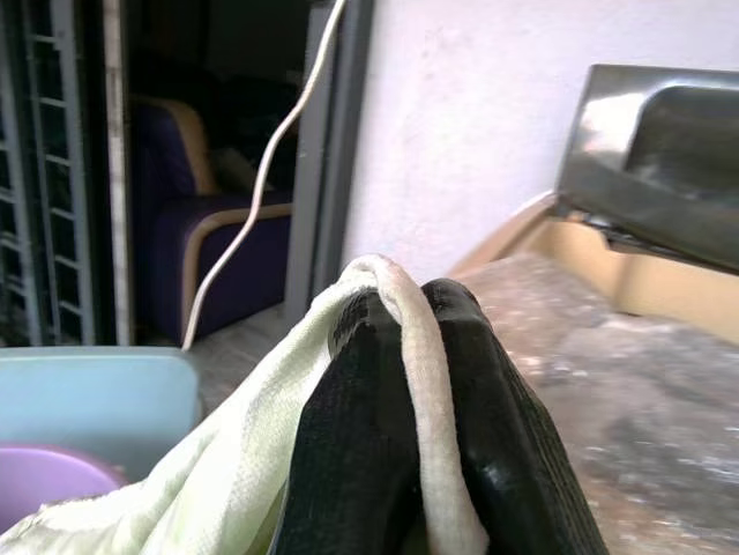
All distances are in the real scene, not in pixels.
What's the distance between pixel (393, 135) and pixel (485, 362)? 68.8 cm
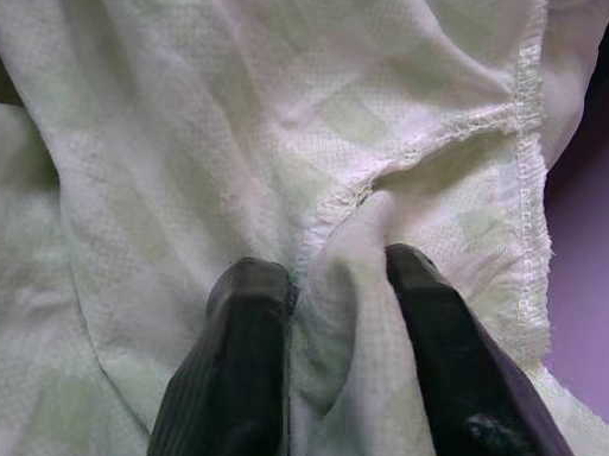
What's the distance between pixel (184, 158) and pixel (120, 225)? 1.7 cm
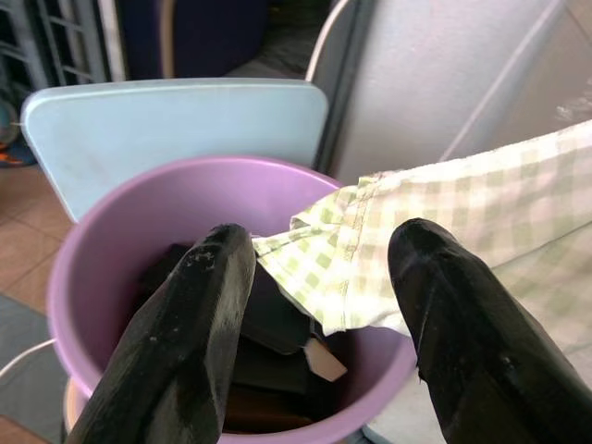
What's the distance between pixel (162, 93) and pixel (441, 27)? 66.3 cm
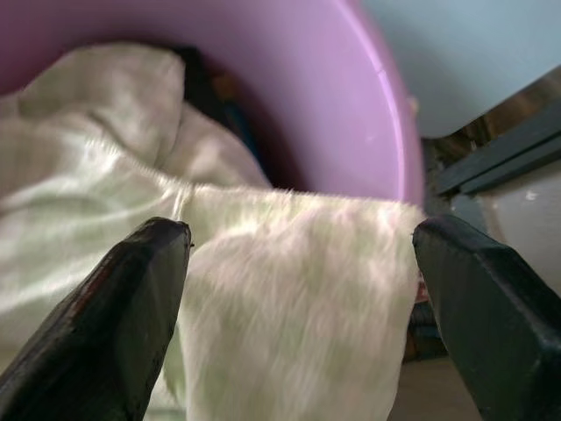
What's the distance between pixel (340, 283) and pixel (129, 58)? 21.4 cm
